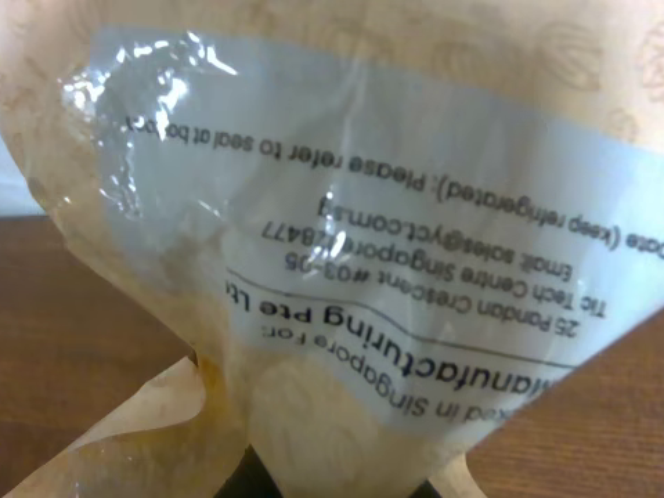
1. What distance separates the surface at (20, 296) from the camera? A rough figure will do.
12 in from the camera.
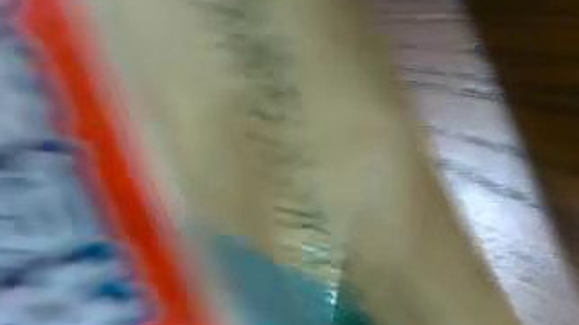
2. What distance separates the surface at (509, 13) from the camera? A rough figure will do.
4 in from the camera.
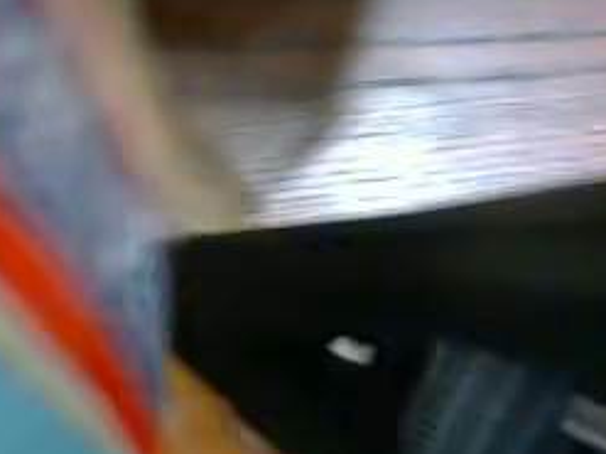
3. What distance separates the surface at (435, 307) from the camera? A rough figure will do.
4 in from the camera.
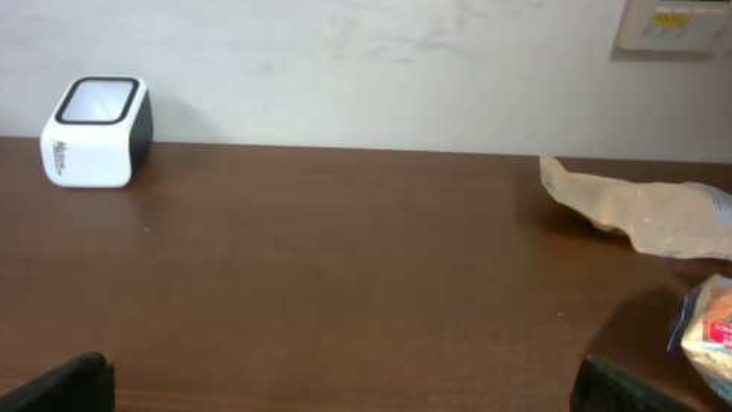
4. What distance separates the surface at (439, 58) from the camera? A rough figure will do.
23 in from the camera.
